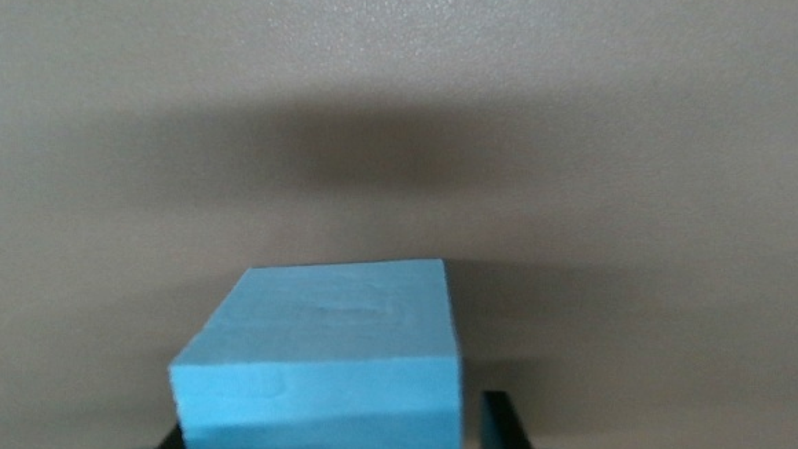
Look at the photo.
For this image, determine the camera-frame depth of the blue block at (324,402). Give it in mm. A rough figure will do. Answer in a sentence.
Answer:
The blue block at (324,402) sits 106 millimetres from the camera.
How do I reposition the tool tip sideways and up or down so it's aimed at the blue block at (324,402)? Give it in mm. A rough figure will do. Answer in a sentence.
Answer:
Aligning the claw with the blue block at (324,402) in the end effector's frame takes 3 millimetres to the left and 29 millimetres up.
